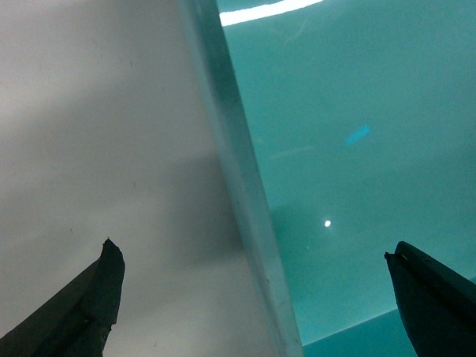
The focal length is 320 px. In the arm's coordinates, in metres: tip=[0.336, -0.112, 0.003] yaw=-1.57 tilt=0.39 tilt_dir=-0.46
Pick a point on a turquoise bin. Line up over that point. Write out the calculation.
Turquoise bin: at (340, 92)
Going straight down, the gripper lands at: (227, 209)
Gap right in the image ≈ 0.055 m
Gap up in the image ≈ 0.056 m
Image right, in the arm's axes = (cos(yaw), sin(yaw)) = (cos(-1.57), sin(-1.57)) = (0.001, -1.000)
Image up, in the arm's axes = (-sin(yaw), cos(yaw)) = (1.000, 0.001)
Move = gap right × image right + gap up × image up = 0.055 × (0.001, -1.000) + 0.056 × (1.000, 0.001) = (0.056, -0.055) m
Goal = tip + move = (0.336, -0.112) + (0.056, -0.055) = (0.392, -0.167) m
Distance to move = √(0.056² + (-0.055)²) = 0.078 m
Lined up before moving (within 0.02 m)? 0.078 ≥ 0.02, so no
